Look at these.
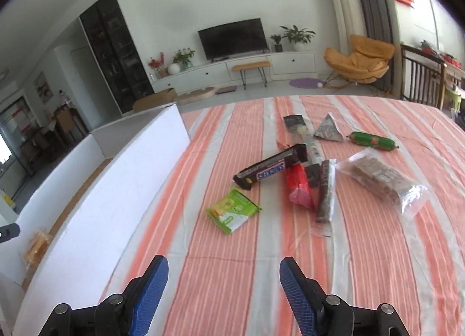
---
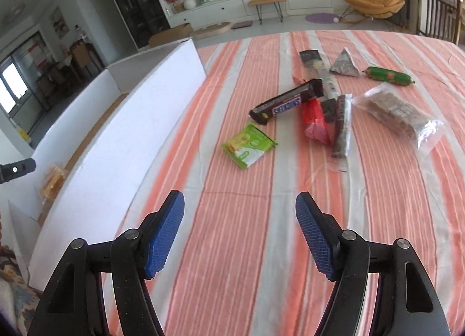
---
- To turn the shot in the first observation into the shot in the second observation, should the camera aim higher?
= no
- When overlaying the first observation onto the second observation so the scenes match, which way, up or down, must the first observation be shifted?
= up
